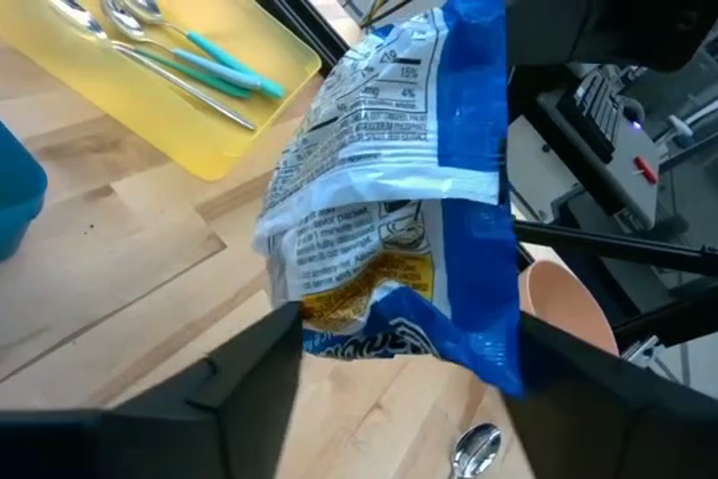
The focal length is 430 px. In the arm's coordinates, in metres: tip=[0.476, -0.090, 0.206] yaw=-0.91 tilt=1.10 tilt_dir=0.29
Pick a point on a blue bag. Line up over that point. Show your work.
Blue bag: pixel (391, 228)
Where the gripper would land: (399, 318)
Error right in the picture ≈ -0.019 m
Error up in the picture ≈ 0.007 m
Picture right, in the arm's axes = (cos(yaw), sin(yaw)) = (cos(-0.91), sin(-0.91)) = (0.614, -0.790)
Picture up, in the arm's axes = (-sin(yaw), cos(yaw)) = (0.790, 0.614)
Move = error right × picture right + error up × picture up = -0.019 × (0.614, -0.790) + 0.007 × (0.790, 0.614) = (-0.006, 0.019) m
Target = tip + move = (0.476, -0.090) + (-0.006, 0.019) = (0.470, -0.071) m
Length of the move = √((-0.006)² + 0.019²) = 0.01992 m
Lined up to begin with (within 0.02 m)? 0.01992 < 0.02, so yes
